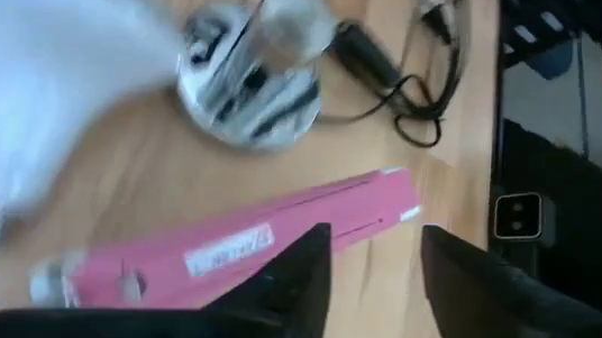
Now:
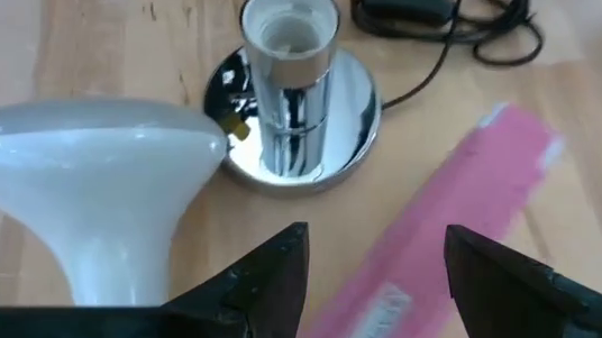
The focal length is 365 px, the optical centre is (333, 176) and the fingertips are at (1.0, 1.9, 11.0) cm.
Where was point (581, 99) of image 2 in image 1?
[440, 191]
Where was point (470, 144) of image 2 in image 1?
[369, 177]
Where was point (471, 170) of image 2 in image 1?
[360, 192]
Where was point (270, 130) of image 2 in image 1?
[222, 83]
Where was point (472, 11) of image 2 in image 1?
[409, 92]
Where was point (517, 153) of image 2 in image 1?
[391, 197]
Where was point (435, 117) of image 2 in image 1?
[347, 147]
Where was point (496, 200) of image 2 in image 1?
[364, 217]
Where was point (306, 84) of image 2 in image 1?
[278, 72]
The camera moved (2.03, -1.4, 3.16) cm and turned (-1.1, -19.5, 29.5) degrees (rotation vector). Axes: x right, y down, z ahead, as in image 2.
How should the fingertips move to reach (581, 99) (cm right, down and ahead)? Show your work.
Match in image 1: (440, 191)
Lens distortion: small, but the point shifts too little to triangulate reliably
Depth ≈ 20.9 cm
Right of the camera ≈ 14.4 cm
Down from the camera ≈ -4.5 cm
Offset = (right, down, depth) − fingertips = (14.4, -4.5, 20.9) − (1.0, 1.9, 11.0) = (13.4, -6.4, 9.9) cm
Would the fingertips close on that exact spot? no
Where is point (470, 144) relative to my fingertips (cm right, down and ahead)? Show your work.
Match in image 1: (369, 177)
Lens distortion: small
With the camera's turn undone = (369, 177) rotated by (1.1, 19.5, -29.5) degrees = (492, 117)
Shift in y = 117 − 144 = -27 px
Pixels from centre = 117 − 176 = -59 px
Depth = (focal length × move down − pixels from centre × move ahead) / shift = (365 × (-1.4) − (-59) × 3.16) / (-27) = (-511 − (-186.44)) / (-27) = -324.56 / (-27) = 12.0 cm
Right of the camera = (x − centre x) × depth / focal length = (470 − 333) × 12.0 / 365 = 4.5 cm
Down from the camera = (y − centre y) × depth / focal length = (144 − 176) × 12.0 / 365 = -1.1 cm
Offset = (right, down, depth) − fingertips = (4.5, -1.1, 12.0) − (1.0, 1.9, 11.0) = (3.5, -3.0, 1.0) cm
Would the fingertips close on that exact spot? no
